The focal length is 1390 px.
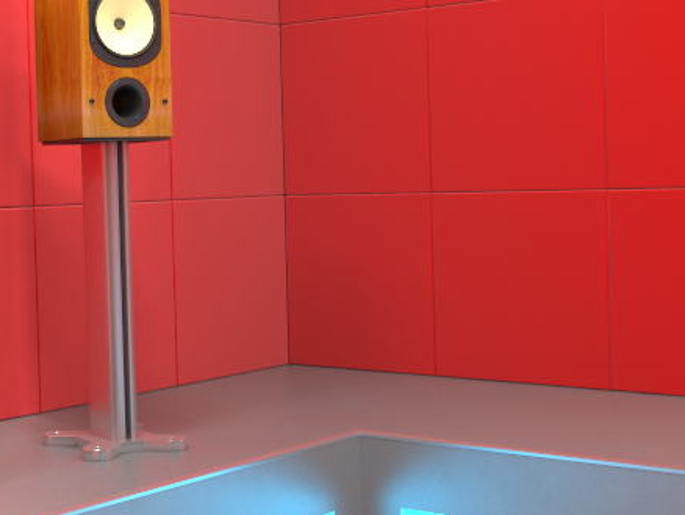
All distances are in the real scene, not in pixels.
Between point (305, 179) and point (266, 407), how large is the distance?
2.99ft

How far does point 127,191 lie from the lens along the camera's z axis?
2.81 metres

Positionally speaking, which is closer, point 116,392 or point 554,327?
point 116,392

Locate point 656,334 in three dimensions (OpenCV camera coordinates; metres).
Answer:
(0.75, 0.18, 3.48)

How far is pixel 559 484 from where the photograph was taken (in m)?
2.76

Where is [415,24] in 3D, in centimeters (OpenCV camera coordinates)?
(20, -63, 381)

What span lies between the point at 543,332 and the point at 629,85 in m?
0.66

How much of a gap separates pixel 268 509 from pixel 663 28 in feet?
5.04

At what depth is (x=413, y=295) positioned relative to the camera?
386 cm

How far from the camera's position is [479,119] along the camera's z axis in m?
3.71

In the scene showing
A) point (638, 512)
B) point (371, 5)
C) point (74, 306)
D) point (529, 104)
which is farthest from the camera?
point (371, 5)

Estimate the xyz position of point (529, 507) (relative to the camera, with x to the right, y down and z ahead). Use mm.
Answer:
(363, 491, 2799)

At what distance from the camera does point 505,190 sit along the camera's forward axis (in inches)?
145

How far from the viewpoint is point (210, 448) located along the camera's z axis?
2.86 m

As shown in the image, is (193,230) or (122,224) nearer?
(122,224)

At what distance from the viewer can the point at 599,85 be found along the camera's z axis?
3518 mm

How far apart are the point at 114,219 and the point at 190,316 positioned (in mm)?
986

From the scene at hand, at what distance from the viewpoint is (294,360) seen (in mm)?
4111

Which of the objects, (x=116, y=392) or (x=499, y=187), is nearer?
(x=116, y=392)

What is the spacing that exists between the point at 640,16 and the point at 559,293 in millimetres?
715

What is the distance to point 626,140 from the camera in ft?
11.4

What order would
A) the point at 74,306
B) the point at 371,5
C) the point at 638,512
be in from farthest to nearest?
the point at 371,5 > the point at 74,306 > the point at 638,512

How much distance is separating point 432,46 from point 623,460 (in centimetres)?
147
